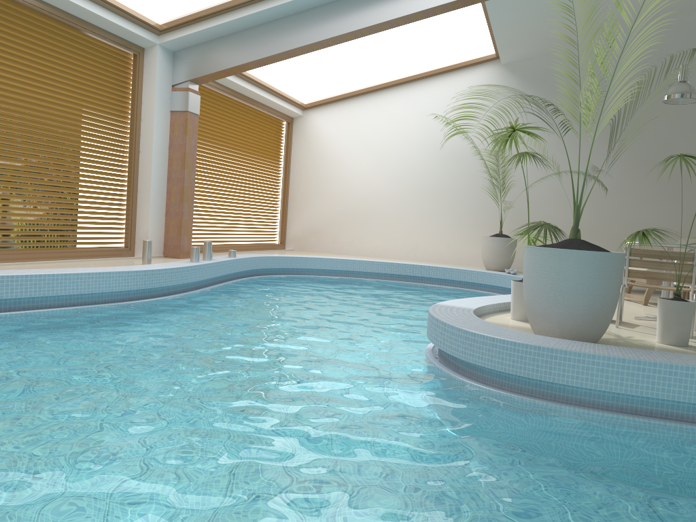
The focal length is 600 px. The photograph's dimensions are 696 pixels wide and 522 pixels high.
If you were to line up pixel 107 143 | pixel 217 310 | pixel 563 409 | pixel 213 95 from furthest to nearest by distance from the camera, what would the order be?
pixel 213 95
pixel 107 143
pixel 217 310
pixel 563 409

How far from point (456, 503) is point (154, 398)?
1.69 meters

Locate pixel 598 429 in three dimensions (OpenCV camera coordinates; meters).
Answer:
(1.30, 0.87, 3.12)

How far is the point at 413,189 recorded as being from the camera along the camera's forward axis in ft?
42.4

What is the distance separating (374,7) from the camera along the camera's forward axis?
7.95 metres

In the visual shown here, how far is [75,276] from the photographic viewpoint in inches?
221

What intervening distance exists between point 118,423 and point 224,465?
0.67m

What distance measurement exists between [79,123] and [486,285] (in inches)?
258

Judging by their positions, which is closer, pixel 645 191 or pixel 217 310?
pixel 217 310

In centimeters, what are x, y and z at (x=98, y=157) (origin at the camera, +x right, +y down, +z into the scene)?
(-344, -143, 831)

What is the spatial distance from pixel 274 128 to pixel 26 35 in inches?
265

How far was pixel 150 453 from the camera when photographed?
2.41m

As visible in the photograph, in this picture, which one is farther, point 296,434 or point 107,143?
point 107,143

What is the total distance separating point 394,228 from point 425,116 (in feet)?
8.09

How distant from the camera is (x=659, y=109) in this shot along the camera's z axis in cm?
1138

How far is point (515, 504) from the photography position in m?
2.18

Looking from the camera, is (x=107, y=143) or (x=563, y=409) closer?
(x=563, y=409)

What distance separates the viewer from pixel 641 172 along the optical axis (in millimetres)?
11521

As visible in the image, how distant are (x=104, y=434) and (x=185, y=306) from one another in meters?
3.71

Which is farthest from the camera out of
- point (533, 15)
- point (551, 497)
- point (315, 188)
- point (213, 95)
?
point (315, 188)

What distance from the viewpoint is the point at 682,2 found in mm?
10357

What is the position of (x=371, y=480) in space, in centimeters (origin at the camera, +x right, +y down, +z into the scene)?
(9, 84, 231)

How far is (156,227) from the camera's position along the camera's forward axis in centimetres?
892
